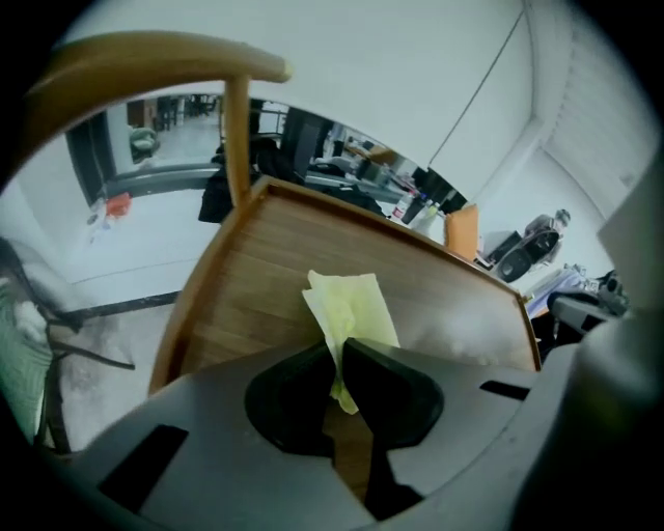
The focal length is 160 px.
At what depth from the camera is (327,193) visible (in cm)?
76.1

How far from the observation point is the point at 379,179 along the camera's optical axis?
1387 mm

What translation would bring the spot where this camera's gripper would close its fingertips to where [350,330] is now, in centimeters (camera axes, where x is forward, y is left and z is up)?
(0.2, -0.3, 0.3)

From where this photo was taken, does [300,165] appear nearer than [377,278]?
No

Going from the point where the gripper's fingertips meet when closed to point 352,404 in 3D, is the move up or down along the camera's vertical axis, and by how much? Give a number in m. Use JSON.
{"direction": "down", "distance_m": 0.051}

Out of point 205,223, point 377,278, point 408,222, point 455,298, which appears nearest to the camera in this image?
point 377,278

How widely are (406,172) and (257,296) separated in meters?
2.627

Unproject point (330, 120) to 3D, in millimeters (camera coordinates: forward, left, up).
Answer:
(473, 18, 543)

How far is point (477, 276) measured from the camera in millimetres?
240

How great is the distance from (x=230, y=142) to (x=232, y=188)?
45 millimetres

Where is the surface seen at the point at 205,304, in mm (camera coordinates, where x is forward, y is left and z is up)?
(89, 89, -28)

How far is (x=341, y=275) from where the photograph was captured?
0.141 m

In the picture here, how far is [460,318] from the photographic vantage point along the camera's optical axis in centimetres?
16.9

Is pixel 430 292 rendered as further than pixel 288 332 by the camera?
Yes

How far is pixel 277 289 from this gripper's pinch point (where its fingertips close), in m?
0.062

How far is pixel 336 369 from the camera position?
0.324 feet

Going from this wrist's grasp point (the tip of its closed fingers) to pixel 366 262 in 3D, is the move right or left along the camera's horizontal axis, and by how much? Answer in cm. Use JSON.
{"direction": "right", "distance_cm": 2.4}

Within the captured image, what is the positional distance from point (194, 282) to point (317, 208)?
13.9cm

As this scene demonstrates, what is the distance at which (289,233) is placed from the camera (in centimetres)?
14.4

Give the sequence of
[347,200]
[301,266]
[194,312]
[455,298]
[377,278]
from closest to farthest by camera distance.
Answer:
[194,312]
[301,266]
[377,278]
[455,298]
[347,200]

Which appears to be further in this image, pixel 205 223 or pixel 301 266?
pixel 205 223

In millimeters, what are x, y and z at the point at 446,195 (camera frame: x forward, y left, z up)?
(1480, -1263, 775)

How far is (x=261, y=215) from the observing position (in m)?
0.143

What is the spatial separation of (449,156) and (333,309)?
141.3 cm

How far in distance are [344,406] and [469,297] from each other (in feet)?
0.771

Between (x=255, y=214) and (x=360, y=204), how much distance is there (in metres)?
0.761

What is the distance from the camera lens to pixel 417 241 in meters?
0.200
